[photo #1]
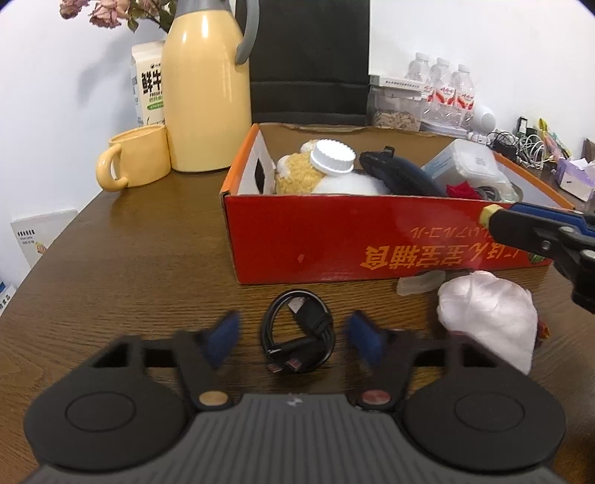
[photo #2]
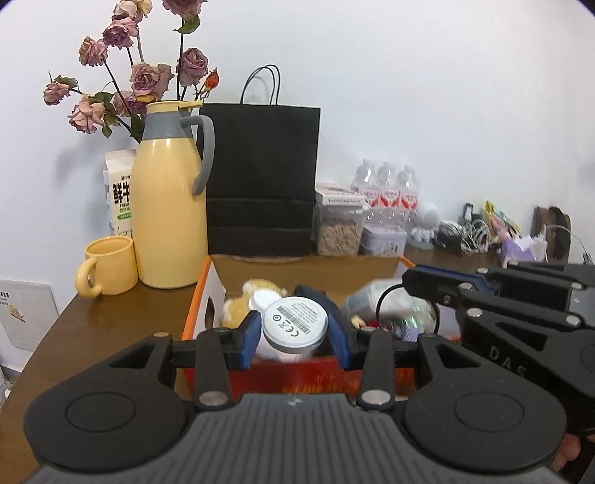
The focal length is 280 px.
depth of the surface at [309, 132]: 53.8 centimetres
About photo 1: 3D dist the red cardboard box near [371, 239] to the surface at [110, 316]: 19.5 centimetres
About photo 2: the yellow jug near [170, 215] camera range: 41.0 centimetres
